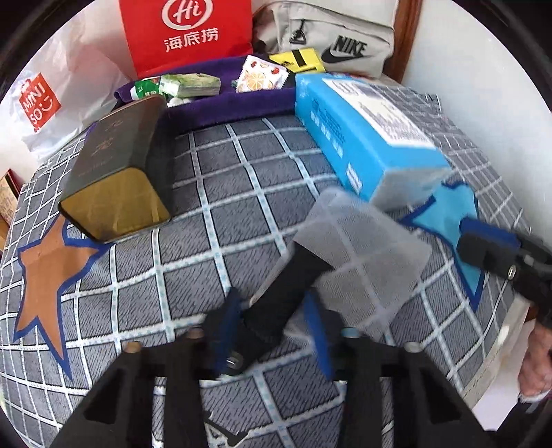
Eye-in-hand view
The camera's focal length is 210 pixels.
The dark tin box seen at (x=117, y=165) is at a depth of 94 mm.
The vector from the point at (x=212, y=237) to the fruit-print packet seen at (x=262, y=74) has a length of 220 mm.
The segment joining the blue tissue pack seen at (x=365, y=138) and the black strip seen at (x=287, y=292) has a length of 112 mm.
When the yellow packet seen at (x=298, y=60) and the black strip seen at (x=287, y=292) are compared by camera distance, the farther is the yellow packet.
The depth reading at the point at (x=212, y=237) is 142 mm.
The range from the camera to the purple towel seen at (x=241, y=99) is 187 mm.
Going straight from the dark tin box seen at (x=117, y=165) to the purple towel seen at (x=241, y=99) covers 151 mm.
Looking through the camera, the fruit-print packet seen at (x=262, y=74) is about 208 mm away.
